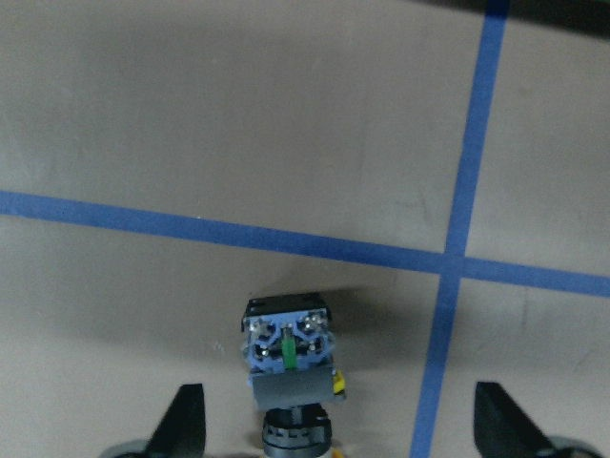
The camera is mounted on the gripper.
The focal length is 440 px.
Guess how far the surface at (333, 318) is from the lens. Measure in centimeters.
20.2 centimeters, roughly.
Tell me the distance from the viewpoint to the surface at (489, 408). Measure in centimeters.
Around 13.3 centimeters.
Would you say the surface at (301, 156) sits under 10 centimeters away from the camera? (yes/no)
no
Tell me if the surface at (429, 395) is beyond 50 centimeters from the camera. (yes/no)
no
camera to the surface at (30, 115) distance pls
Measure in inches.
I'd estimate 7.2 inches.
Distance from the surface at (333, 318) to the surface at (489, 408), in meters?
I get 0.083 meters.
